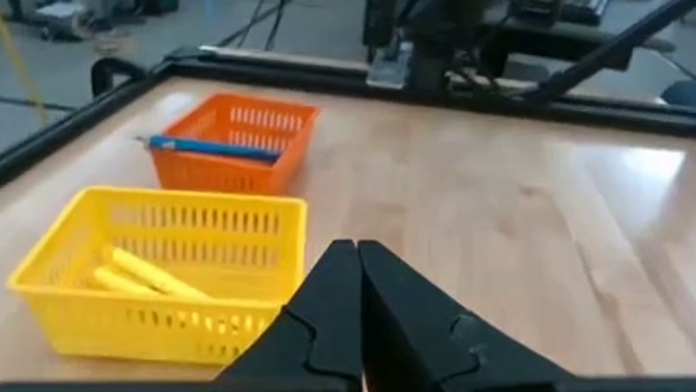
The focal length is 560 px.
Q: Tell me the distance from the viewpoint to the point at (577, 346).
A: The camera sees the point at (577, 346) at a depth of 36.2 cm.
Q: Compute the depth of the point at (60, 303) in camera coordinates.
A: The distance between the lens and the point at (60, 303) is 28.0 cm.
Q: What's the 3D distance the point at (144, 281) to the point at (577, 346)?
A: The point at (144, 281) and the point at (577, 346) are 27.8 cm apart.
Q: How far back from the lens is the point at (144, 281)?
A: The depth of the point at (144, 281) is 35.0 cm.
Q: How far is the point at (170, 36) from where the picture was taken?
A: Measured from the camera, the point at (170, 36) is 412.1 cm away.
